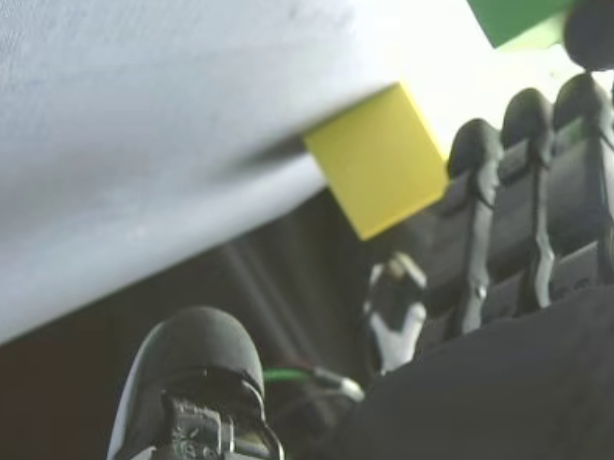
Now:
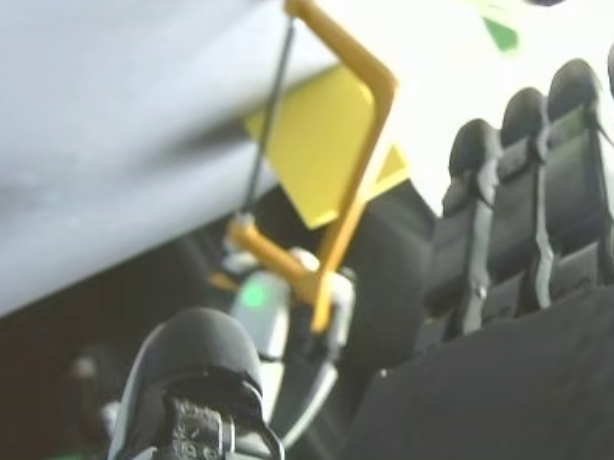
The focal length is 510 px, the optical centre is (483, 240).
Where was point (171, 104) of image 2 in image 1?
[248, 124]
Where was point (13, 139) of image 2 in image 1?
[114, 157]
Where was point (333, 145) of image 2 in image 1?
[385, 159]
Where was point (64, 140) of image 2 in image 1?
[154, 157]
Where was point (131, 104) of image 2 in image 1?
[216, 125]
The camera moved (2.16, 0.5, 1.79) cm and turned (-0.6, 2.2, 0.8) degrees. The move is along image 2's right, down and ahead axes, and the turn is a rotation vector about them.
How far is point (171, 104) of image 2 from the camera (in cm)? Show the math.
Same point in image 1: (248, 124)
Lens distortion: small
Without the rotation = (248, 124) rotated by (0.6, -2.2, -0.8) degrees = (222, 120)
Disparity in x = 222 - 171 = 51 px
Pixels from centre = 222 - 483 = -261 px
Depth = (focal length · move right - pixels from centre · move ahead) / disparity = (510 · 2.16 - (-261) · 1.79) / 51 = (1101.6 - (-467.19)) / 51 = 1568.79 / 51 = 30.8 cm
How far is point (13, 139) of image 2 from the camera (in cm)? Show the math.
Same point in image 1: (114, 157)
Lens distortion: too large to triangulate
Depth ≈ 24.4 cm
